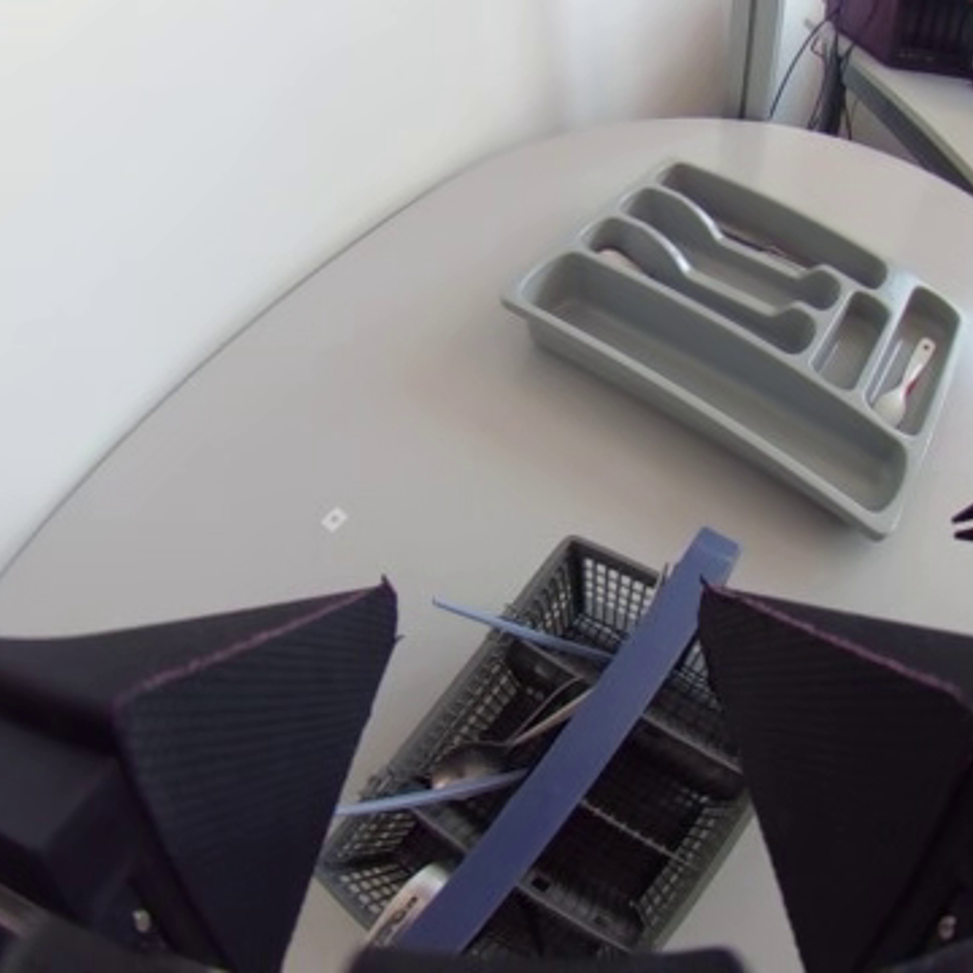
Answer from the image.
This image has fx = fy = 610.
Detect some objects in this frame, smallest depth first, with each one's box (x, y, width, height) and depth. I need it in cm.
metal spoon: [427, 684, 165, 105]; 27.5 cm
dark grey cutlery basket: [319, 538, 430, 419]; 31.3 cm
white spoon: [873, 338, 62, 89]; 46.1 cm
grey cutlery tray: [503, 162, 459, 376]; 51.3 cm

